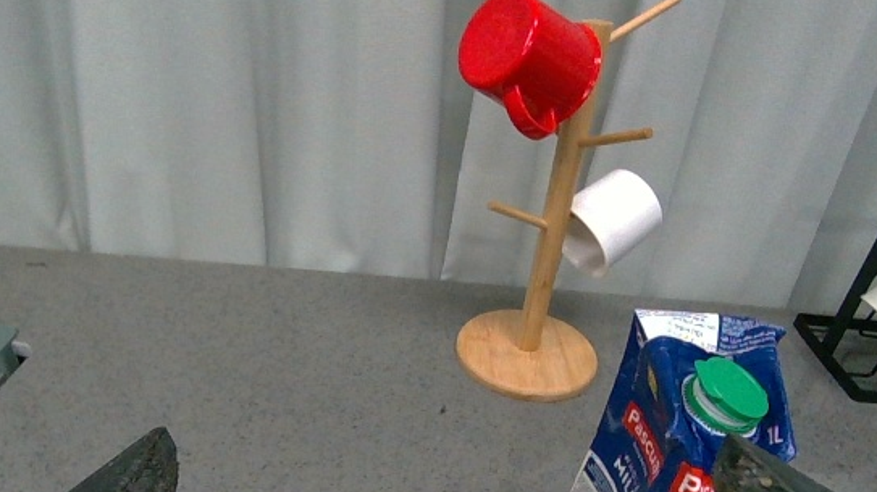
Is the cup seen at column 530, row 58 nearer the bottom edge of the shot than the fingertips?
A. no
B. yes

A

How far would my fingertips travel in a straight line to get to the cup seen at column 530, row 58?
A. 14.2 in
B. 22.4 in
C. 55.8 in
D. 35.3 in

A

